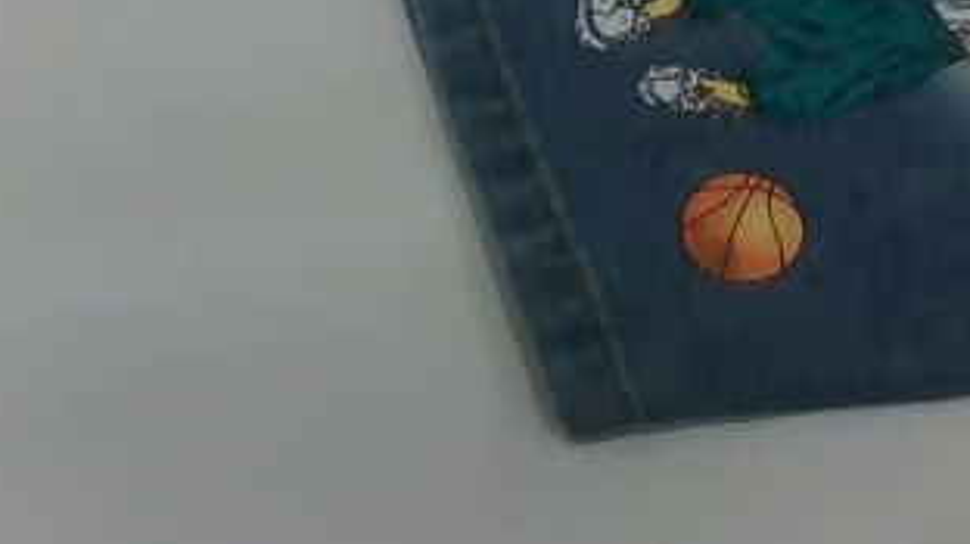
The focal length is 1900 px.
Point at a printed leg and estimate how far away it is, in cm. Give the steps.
Position in the image: (688, 88)
Edges: (643, 81), (753, 101)
Span in the image = sqrt((753 - 643)**2 + (101 - 81)**2) = 112 px
Physical span ~ 2.4 cm
Depth = focal length * physical span / span in the image = 1900 * 2.4 / 112 = 40.7 cm
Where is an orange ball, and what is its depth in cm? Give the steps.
Position in the image: (744, 225)
Edges: (682, 228), (803, 228)
Span in the image = 803 - 682 = 121 px
Physical span ~ 2.5 cm
Depth = focal length * physical span / span in the image = 1900 * 2.5 / 121 = 39.3 cm
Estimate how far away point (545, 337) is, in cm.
38.5
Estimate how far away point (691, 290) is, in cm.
38.7
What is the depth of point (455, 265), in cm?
39.8
